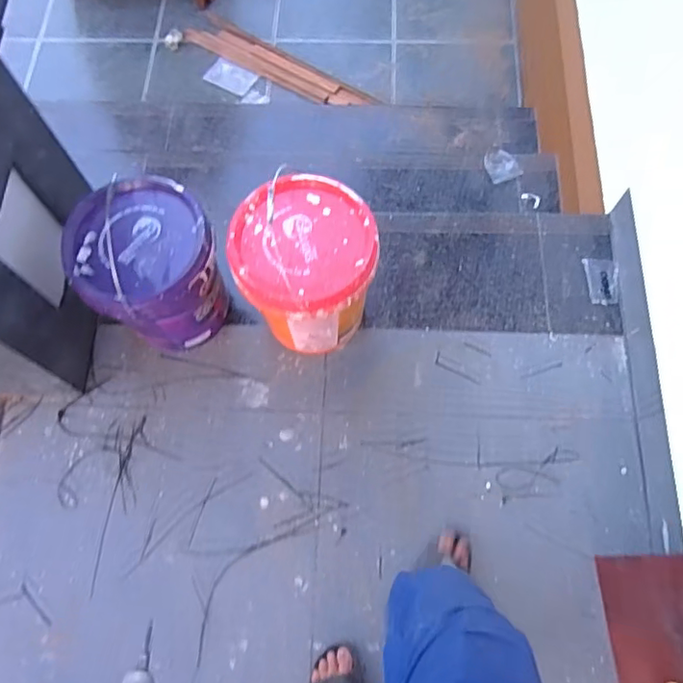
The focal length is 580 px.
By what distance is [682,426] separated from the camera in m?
1.204

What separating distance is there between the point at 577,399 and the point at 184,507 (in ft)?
3.186

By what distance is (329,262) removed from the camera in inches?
46.58

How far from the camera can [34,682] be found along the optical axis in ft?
3.990

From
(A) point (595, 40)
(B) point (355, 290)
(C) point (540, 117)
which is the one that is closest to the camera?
(B) point (355, 290)

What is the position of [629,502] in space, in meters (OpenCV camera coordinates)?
(0.664, 0.371, 1.331)

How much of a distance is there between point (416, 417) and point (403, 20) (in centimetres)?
189.8

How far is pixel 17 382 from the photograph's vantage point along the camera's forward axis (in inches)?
53.87

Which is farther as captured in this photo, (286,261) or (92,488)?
(92,488)

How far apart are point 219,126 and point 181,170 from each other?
0.366 m

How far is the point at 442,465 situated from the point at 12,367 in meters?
1.008

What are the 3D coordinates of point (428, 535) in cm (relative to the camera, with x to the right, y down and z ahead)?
(19.8, 44.1, 131.4)

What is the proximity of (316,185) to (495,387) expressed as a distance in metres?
0.650

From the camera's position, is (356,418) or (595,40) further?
(595,40)

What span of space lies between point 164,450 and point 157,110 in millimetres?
1432

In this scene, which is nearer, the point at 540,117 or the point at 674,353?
the point at 674,353

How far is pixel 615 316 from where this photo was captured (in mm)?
1474

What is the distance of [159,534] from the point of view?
1326 mm

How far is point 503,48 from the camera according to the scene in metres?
2.248

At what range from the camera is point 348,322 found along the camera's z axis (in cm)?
140.3

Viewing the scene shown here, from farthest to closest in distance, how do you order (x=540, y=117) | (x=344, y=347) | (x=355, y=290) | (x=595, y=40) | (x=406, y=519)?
1. (x=540, y=117)
2. (x=595, y=40)
3. (x=344, y=347)
4. (x=406, y=519)
5. (x=355, y=290)

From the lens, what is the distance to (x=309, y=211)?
122.8cm

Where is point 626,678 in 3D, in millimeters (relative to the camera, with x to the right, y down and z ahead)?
(574, 678, 1162)
